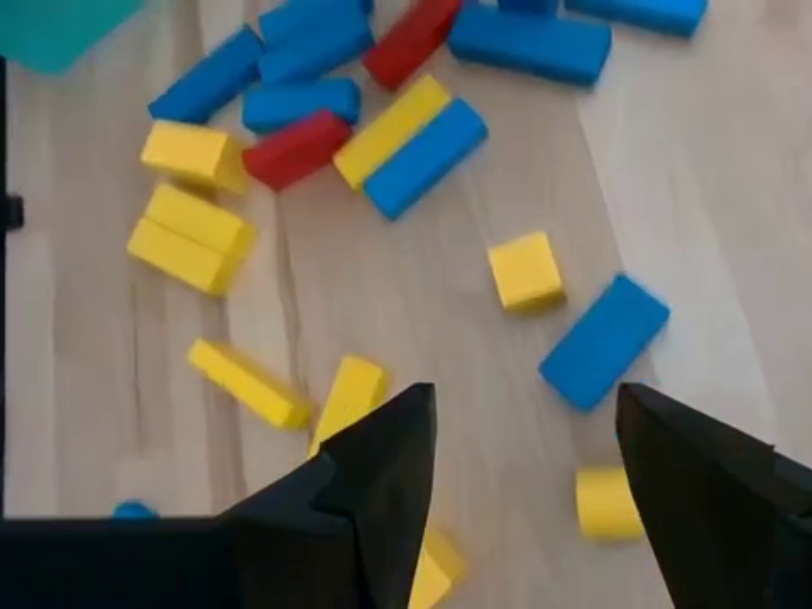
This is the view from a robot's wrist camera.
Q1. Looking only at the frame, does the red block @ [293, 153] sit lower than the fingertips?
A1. No

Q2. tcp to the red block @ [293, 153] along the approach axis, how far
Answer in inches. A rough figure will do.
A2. 9 in

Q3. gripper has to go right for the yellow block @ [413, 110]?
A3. No

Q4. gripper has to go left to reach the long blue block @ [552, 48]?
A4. No

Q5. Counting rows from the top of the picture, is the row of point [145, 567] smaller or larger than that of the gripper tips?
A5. Larger

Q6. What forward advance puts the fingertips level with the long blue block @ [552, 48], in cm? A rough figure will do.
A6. 23 cm

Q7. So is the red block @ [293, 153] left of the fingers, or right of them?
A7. Left

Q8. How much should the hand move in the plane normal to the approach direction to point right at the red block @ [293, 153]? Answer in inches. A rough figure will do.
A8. 5 in to the left / 1 in up

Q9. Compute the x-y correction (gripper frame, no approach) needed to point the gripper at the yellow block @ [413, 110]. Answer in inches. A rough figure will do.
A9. 2 in to the left / 2 in up

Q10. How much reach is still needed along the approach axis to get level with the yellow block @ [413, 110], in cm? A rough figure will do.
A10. 24 cm

